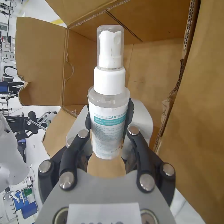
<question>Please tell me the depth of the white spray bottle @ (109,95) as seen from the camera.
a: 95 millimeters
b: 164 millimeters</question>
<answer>a</answer>
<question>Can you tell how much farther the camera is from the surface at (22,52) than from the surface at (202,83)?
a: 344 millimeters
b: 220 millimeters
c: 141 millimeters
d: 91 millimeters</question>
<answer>c</answer>
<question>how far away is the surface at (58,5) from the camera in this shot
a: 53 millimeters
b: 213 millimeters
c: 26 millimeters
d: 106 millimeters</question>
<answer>b</answer>
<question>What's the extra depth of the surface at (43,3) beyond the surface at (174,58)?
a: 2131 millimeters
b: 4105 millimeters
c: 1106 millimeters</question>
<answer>a</answer>
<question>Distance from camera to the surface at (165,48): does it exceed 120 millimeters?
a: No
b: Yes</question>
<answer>b</answer>
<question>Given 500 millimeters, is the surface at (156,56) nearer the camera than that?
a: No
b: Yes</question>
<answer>b</answer>
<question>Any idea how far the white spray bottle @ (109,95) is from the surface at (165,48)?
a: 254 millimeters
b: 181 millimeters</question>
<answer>a</answer>
